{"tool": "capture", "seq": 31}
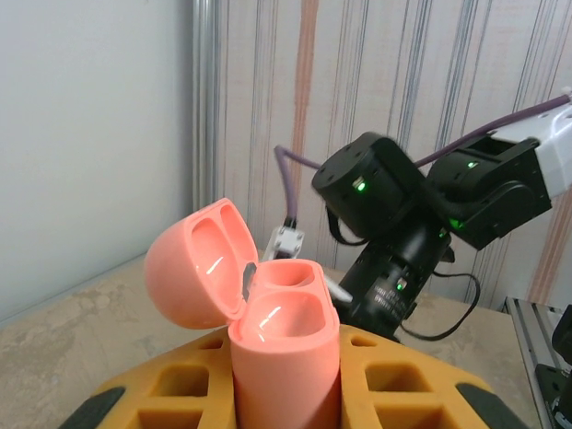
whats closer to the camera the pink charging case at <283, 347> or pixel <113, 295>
the pink charging case at <283, 347>
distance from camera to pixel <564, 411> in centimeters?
41.8 centimetres
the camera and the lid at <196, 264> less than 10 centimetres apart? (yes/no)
yes
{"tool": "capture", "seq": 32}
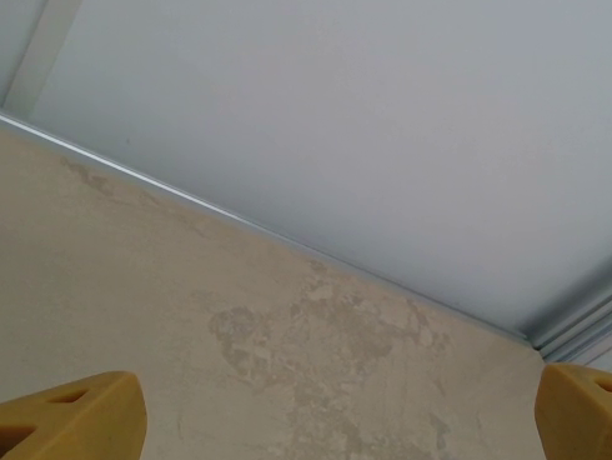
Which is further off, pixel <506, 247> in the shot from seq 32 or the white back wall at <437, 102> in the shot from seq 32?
pixel <506, 247> in the shot from seq 32
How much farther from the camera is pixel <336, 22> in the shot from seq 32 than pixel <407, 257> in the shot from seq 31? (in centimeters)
24.1 centimetres
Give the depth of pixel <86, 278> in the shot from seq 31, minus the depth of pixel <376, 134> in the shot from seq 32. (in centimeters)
13.3 centimetres
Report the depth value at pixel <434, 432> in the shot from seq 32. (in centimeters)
52.6 centimetres
